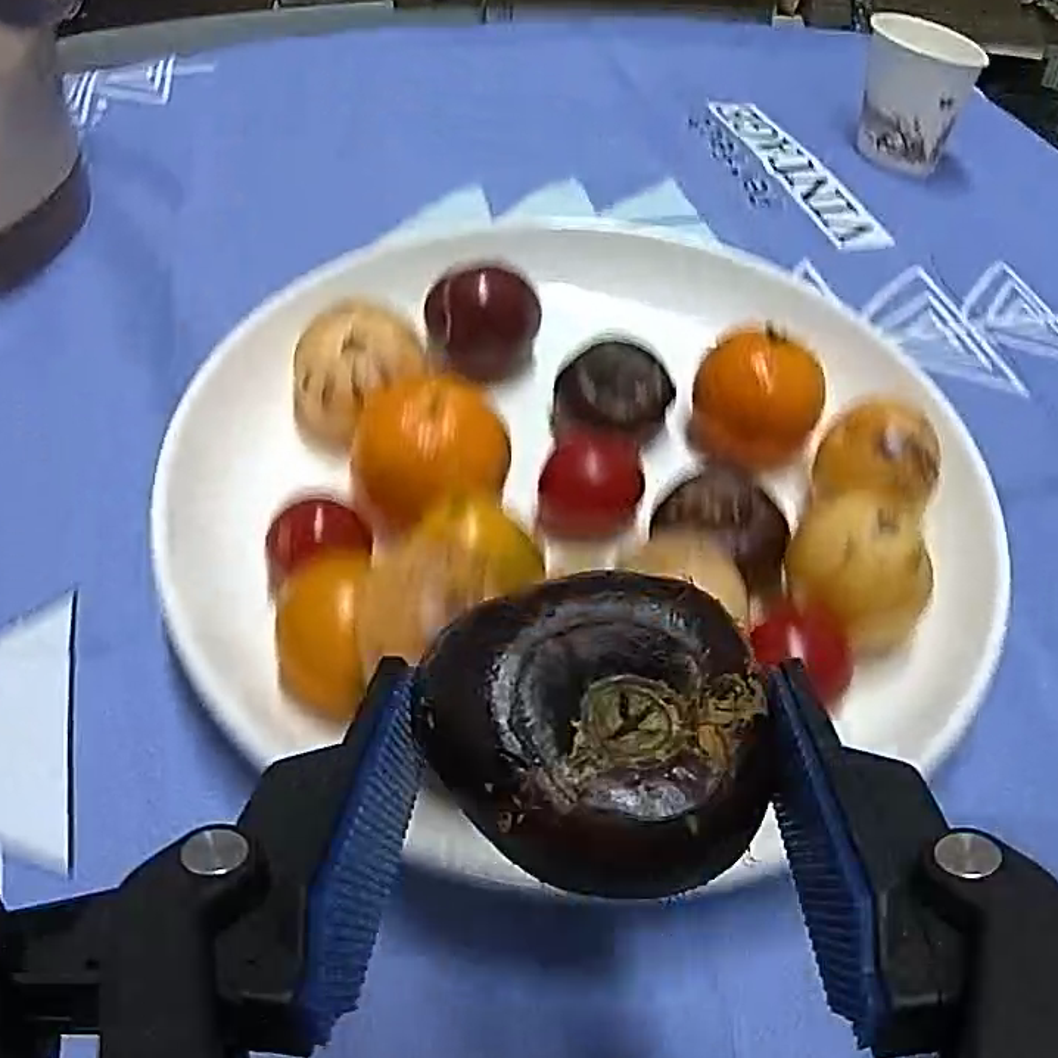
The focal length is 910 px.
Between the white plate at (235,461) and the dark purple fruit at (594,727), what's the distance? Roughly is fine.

approx. 198 mm

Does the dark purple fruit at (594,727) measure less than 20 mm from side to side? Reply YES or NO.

NO

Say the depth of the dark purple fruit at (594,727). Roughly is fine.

approx. 107 mm

